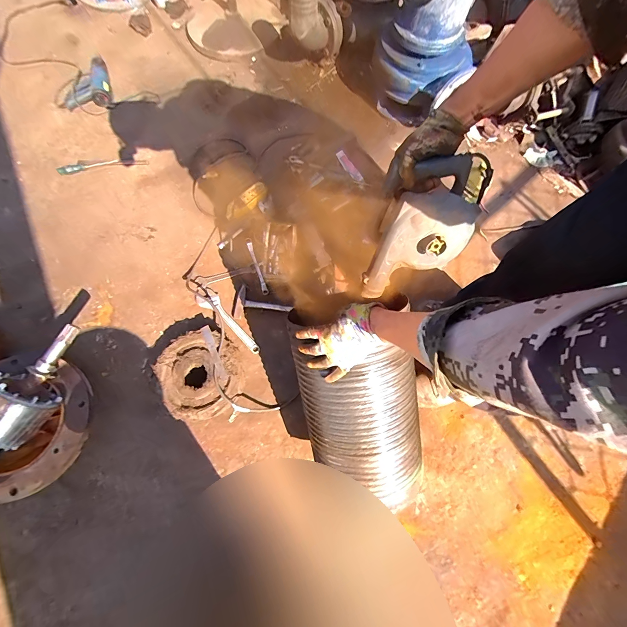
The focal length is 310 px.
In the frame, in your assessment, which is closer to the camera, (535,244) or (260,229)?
(535,244)

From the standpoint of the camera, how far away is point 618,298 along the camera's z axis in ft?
0.730

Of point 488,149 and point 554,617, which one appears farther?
point 488,149

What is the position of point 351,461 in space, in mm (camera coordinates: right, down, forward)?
(82, 315, 661)

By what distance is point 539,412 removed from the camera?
0.788 feet

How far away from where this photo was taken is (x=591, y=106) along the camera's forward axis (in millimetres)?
1155

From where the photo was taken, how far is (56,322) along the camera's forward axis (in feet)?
3.548

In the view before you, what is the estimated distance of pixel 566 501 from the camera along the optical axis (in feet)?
3.015

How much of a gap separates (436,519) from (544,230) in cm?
81.7

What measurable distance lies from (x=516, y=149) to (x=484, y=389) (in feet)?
4.469

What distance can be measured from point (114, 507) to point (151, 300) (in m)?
0.634

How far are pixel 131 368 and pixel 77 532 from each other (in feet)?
1.513

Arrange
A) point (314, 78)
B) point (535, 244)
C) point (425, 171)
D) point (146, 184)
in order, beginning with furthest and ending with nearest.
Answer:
point (314, 78) > point (146, 184) > point (535, 244) > point (425, 171)

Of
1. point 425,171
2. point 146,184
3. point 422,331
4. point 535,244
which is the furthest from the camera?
point 146,184

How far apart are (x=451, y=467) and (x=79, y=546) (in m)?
1.080

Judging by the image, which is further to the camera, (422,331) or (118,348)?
(118,348)

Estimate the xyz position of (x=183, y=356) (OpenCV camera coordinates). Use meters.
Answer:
(-0.391, 0.130, 0.938)

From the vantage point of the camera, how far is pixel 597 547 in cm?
87.4

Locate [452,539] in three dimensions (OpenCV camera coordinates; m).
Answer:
(0.395, 0.645, 0.886)

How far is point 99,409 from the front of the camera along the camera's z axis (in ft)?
3.158

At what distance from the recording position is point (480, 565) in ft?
2.855

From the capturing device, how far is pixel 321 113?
1.306 metres

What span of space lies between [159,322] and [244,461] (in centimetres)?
54.0
